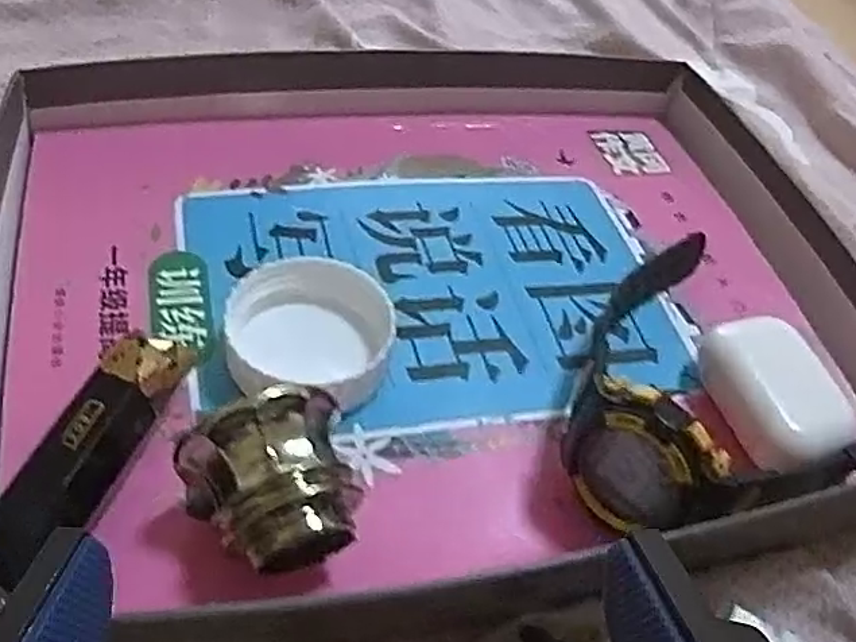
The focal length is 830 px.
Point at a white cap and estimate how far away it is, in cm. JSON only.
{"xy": [308, 329], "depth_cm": 24.4}
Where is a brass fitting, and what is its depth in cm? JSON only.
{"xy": [271, 478], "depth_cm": 18.3}
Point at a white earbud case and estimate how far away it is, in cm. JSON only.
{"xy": [777, 390], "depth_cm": 23.6}
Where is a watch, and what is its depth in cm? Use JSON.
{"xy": [635, 451], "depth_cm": 20.2}
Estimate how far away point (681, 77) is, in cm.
36.4
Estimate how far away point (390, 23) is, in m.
0.41
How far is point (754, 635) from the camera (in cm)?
8.6
